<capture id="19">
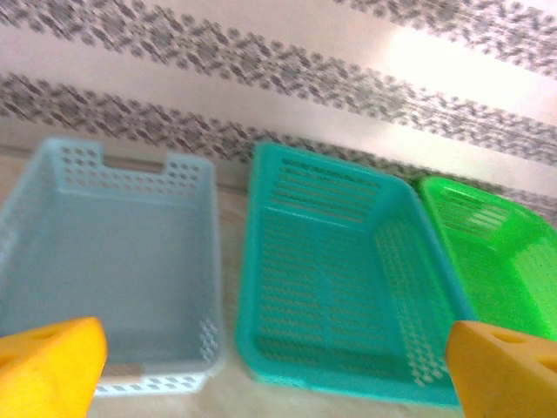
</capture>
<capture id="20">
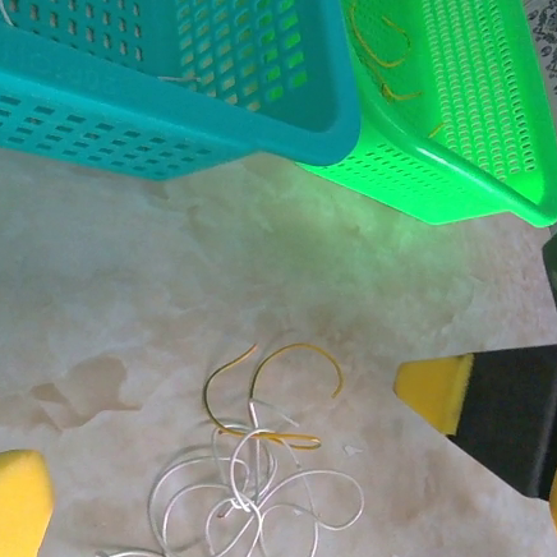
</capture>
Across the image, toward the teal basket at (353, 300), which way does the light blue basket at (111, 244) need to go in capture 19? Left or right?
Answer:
Right
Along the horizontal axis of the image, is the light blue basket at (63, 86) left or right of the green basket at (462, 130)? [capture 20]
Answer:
Left
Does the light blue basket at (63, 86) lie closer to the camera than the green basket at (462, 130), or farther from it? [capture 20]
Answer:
Closer
